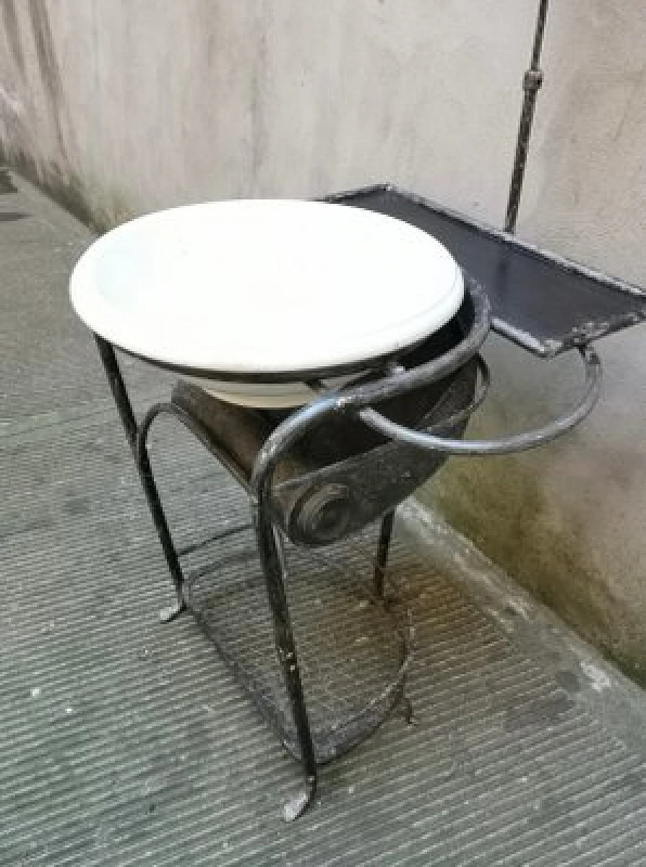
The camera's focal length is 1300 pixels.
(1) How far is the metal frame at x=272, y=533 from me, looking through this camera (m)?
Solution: 1.527 metres
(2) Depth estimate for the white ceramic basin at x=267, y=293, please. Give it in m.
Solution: 1.575 metres
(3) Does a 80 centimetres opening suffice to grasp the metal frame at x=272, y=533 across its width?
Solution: Yes
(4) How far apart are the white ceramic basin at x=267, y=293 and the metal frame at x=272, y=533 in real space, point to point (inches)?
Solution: 11.5 inches
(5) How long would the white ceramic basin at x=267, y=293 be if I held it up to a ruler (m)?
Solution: 0.461 metres
